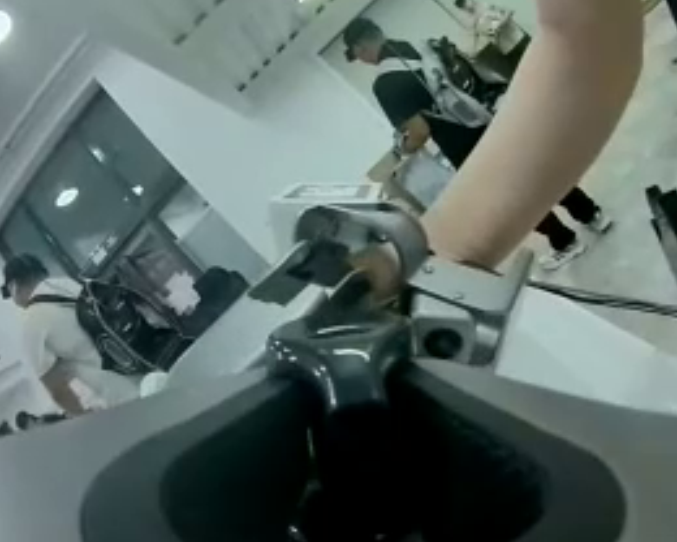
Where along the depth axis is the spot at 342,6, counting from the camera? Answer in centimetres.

418.9 cm

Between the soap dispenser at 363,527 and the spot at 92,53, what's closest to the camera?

the soap dispenser at 363,527

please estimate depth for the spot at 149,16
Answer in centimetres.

206.6 cm

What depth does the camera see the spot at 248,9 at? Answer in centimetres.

286.9 cm

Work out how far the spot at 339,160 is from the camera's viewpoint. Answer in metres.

4.694 m

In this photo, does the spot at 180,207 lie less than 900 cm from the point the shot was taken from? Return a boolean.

true

